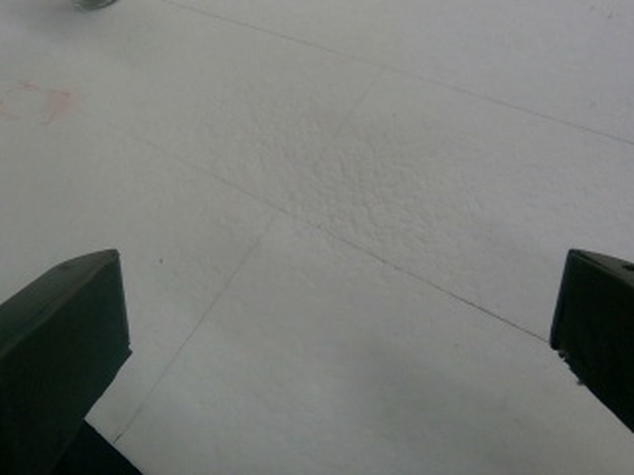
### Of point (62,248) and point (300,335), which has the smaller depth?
Point (300,335)

